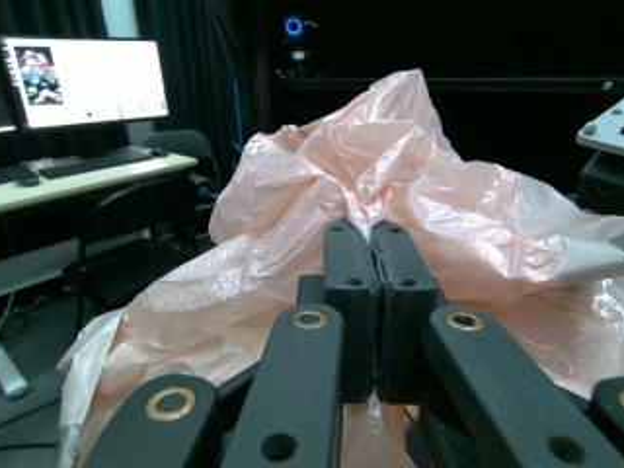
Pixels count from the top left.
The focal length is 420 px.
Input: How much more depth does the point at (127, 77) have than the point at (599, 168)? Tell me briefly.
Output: Estimated 1.78 metres.
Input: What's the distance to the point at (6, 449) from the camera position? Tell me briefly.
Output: Depth: 1.40 metres.
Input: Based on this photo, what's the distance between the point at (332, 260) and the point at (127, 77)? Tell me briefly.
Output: Just about 2.21 metres.
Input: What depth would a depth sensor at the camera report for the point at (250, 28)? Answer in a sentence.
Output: Its depth is about 1.65 metres.
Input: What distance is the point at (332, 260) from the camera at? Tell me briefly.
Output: Somewhere near 0.09 metres.
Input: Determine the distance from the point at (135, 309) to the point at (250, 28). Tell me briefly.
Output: Approximately 1.73 metres.
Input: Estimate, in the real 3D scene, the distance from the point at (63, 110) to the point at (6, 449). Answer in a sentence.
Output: The distance is about 1.33 metres.
